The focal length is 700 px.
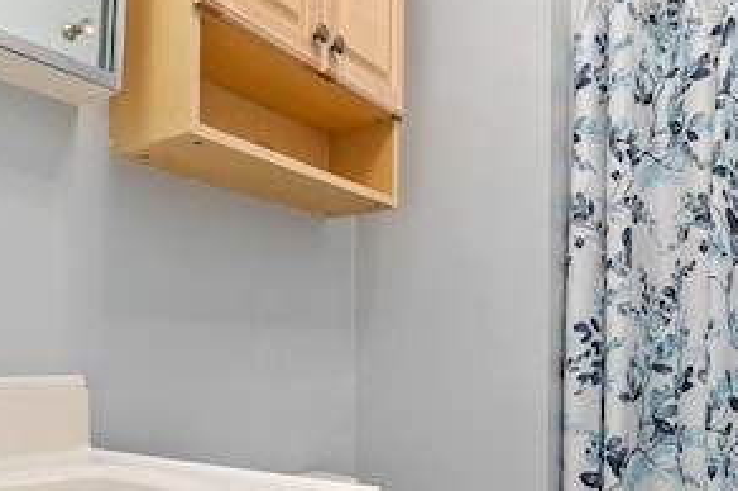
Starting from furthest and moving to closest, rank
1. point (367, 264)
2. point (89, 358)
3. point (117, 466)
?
point (367, 264)
point (89, 358)
point (117, 466)

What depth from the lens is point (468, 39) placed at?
1.70m

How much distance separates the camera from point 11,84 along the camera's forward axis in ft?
3.34

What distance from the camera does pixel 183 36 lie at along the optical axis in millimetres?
1101

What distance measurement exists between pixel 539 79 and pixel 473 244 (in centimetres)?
36

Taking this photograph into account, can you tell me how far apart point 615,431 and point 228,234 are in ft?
2.91

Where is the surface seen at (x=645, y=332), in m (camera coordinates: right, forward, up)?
(0.58, 1.53, -0.20)

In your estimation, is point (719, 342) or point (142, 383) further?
point (719, 342)

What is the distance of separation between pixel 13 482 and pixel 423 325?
102 cm

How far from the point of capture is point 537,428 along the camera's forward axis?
146 cm

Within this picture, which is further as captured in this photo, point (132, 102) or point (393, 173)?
point (393, 173)

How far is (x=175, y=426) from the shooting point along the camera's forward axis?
1.19 m

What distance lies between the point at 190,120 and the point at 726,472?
117cm

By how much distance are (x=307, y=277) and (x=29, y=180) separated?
0.68 m

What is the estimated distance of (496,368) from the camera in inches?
60.3

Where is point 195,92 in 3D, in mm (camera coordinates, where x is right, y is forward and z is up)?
(-263, 1083, 221)

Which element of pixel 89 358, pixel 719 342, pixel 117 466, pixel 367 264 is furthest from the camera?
pixel 367 264

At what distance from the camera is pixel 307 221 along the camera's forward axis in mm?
1592

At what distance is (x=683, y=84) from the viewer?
1592 millimetres

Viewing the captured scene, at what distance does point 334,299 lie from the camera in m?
1.67

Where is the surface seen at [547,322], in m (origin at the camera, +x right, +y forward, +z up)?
(0.37, 1.49, -0.17)

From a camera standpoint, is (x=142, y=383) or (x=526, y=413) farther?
(x=526, y=413)

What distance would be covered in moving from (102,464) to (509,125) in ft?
3.65
